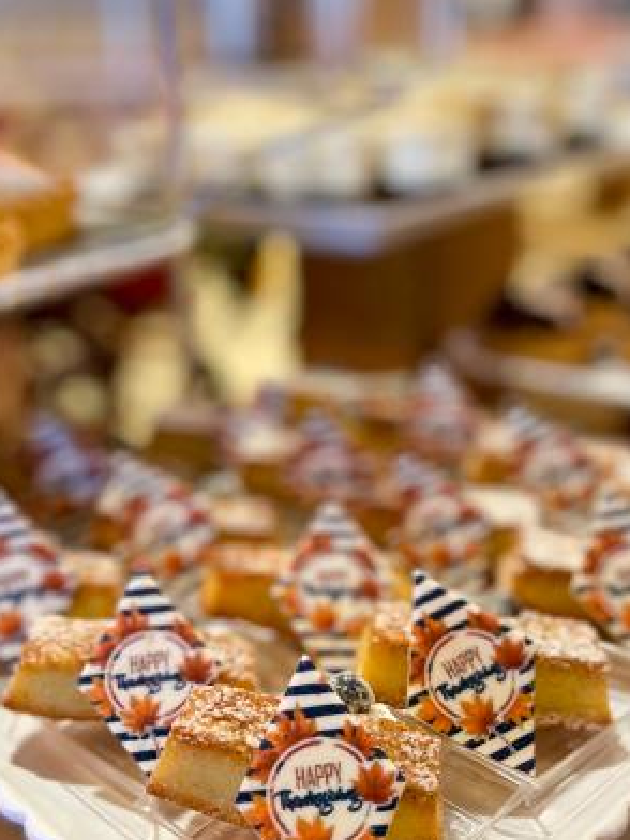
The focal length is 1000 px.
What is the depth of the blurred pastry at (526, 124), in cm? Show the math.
Edge pixels: (520, 82), (520, 164)
Actual span ≈ 5.2 cm
Span in pixels = 164 − 82 = 82 px
Depth = focal length × actual span / span in pixels = 1000 × 5.2 / 82 = 63.4 cm
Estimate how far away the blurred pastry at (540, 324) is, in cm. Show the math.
Edge pixels: (483, 327), (596, 338)
Actual span ≈ 6.6 cm
Span in pixels = √((596 − 483)² + (338 − 327)²) = 114 px
Depth = focal length × actual span / span in pixels = 1000 × 6.6 / 114 = 57.9 cm
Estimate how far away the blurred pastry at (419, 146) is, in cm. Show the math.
Edge pixels: (374, 150), (475, 150)
Actual span ≈ 5.9 cm
Span in pixels = 475 − 374 = 101 px
Depth = focal length × actual span / span in pixels = 1000 × 5.9 / 101 = 58.4 cm
